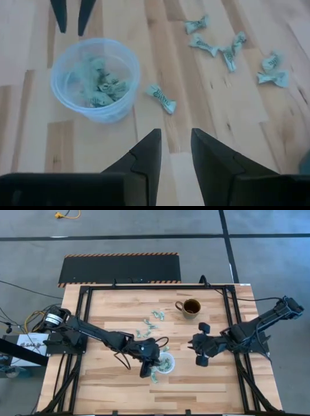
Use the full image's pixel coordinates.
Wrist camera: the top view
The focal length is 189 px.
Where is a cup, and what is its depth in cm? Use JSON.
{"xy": [103, 85], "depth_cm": 26.4}
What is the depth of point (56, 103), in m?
0.299
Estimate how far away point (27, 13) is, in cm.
37.3
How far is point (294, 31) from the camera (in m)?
0.397
